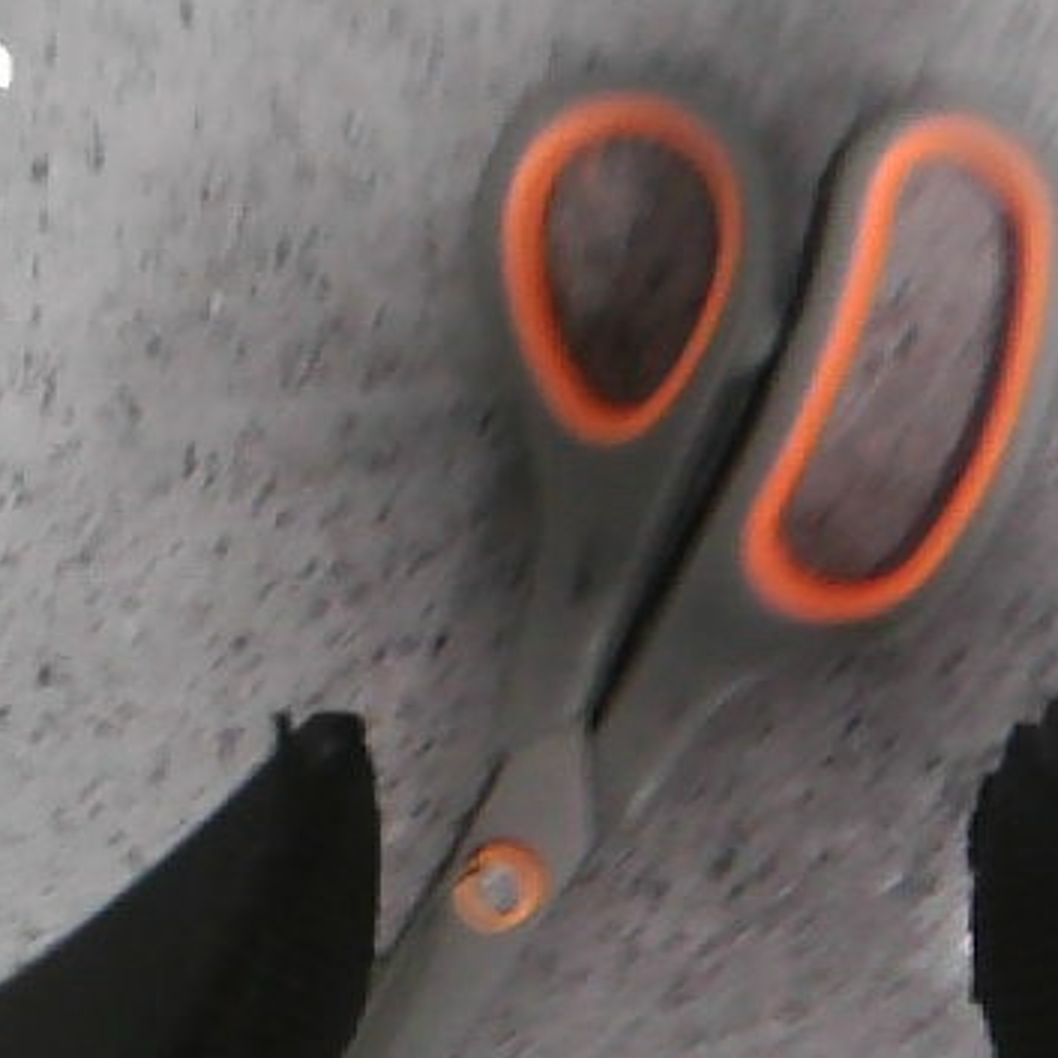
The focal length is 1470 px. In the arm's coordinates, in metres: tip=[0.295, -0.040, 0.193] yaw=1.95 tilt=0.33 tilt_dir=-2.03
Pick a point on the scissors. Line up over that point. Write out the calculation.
Scissors: pixel (672, 585)
Spot straight below the gripper: (795, 606)
Gap right in the image ≈ -0.017 m
Gap up in the image ≈ 0.000 m
Image right, in the arm's axes = (cos(yaw), sin(yaw)) = (cos(1.95), sin(1.95)) = (-0.370, 0.929)
Image up, in the arm's axes = (-sin(yaw), cos(yaw)) = (-0.929, -0.370)
Move = gap right × image right + gap up × image up = -0.017 × (-0.370, 0.929) + 0.000 × (-0.929, -0.370) = (0.006, -0.016) m
Goal = tip + move = (0.295, -0.040) + (0.006, -0.016) = (0.301, -0.056) m
Length of the move = √(0.006² + (-0.016)²) = 0.017 m
Lined up to begin with (within 0.02 m)? 0.017 < 0.02, so yes
